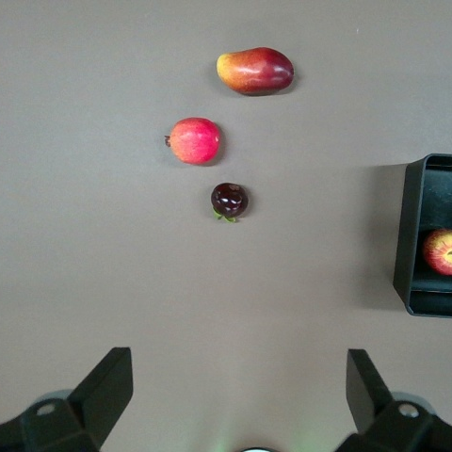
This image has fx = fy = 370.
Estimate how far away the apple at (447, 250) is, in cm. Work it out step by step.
True size: about 7.2 cm
Opposite edges: (447, 229), (447, 274)
Size in the image = 274 - 229 = 45 px
Depth = focal length * true size / size in the image = 370 * 7.2 / 45 = 59.2 cm
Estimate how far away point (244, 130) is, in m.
0.62
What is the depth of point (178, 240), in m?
0.66
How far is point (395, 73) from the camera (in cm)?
59.7
